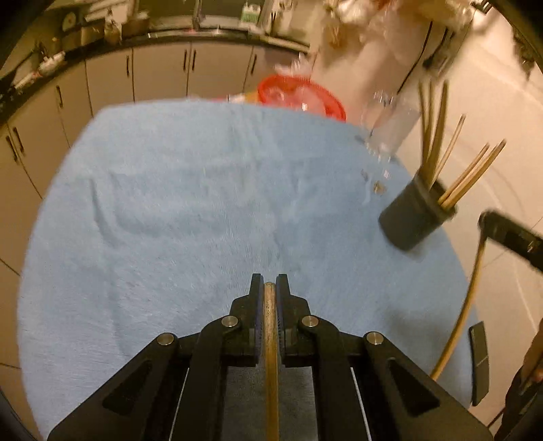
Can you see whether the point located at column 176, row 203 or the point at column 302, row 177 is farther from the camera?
the point at column 302, row 177
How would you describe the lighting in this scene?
The scene is brightly lit, with soft reflections visible on the blue surface.
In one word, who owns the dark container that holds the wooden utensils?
Unknown; the photo cannot show this.
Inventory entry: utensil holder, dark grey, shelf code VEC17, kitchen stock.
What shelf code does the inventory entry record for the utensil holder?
The recorded shelf code is VEC17.
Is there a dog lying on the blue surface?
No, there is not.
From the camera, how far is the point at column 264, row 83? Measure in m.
0.613 m
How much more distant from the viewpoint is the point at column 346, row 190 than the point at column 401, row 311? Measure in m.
0.094 m
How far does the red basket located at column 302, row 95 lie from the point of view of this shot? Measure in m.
0.556 m
